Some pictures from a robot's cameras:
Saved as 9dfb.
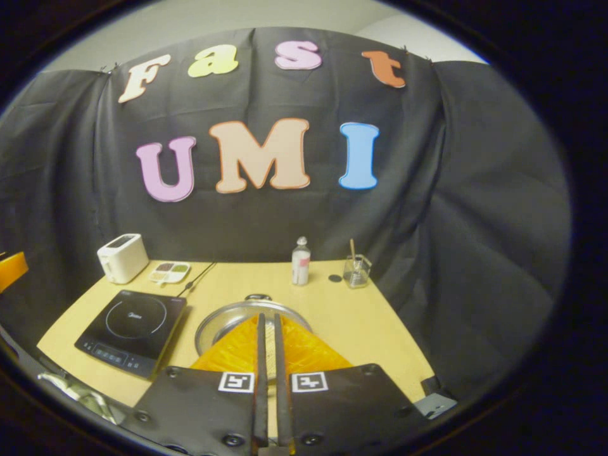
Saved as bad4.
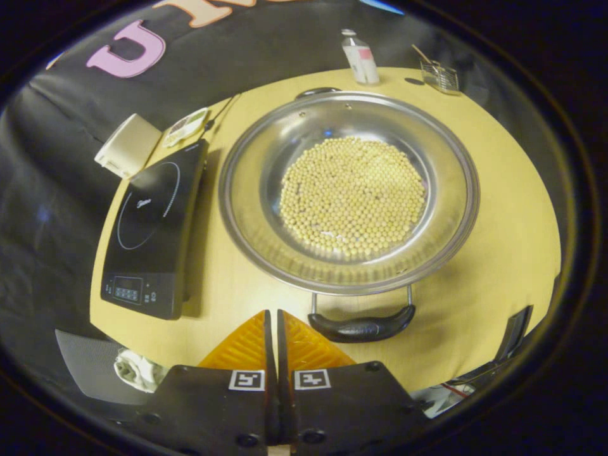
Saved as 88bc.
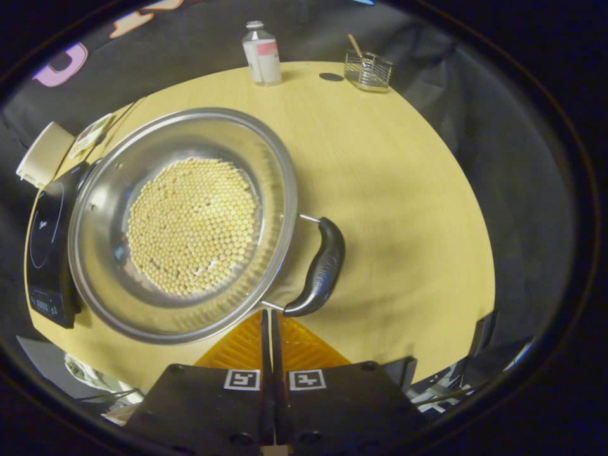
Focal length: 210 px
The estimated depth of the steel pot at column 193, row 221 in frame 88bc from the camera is 8 in.
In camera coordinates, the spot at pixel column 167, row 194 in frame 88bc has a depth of 9 in.
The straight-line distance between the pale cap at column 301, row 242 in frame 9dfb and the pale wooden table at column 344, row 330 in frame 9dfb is 14 in.
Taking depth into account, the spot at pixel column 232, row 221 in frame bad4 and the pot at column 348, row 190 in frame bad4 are 6 in apart.
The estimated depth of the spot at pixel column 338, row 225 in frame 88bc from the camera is 9 in.
